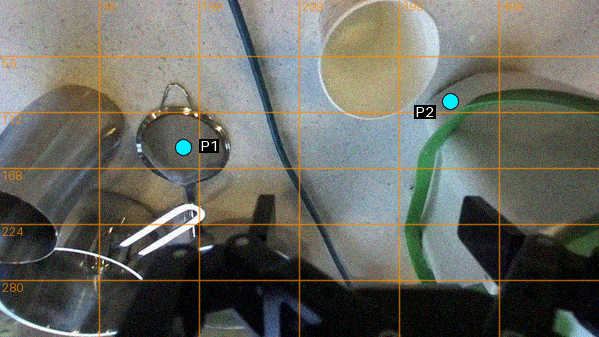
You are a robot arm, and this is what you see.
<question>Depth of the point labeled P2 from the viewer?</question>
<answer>About 33.4 cm</answer>
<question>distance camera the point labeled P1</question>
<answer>About 38.0 cm</answer>
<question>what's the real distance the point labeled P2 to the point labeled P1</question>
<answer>About 28.3 cm</answer>
